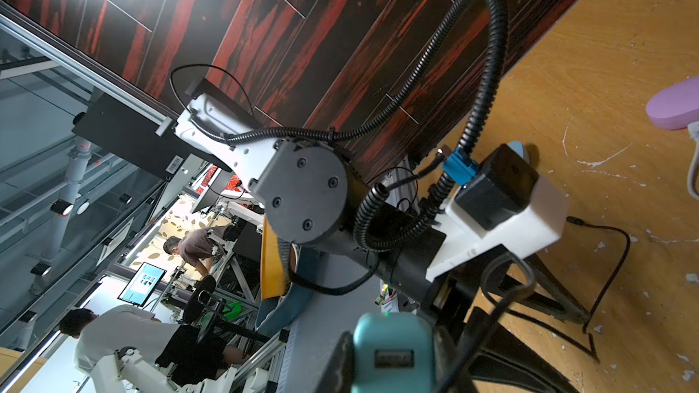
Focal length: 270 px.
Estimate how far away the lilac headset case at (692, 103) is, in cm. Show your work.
Actual span ≈ 4.1 cm
Edge pixels: (686, 80), (698, 120)
Span in pixels = sqrt((698 - 686)^2 + (120 - 80)^2) = 42 px
Depth = focal length * actual span / span in pixels = 270 * 4.1 / 42 = 26.4 cm
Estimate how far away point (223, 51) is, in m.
0.589
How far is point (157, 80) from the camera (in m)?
0.615
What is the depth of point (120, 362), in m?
0.813
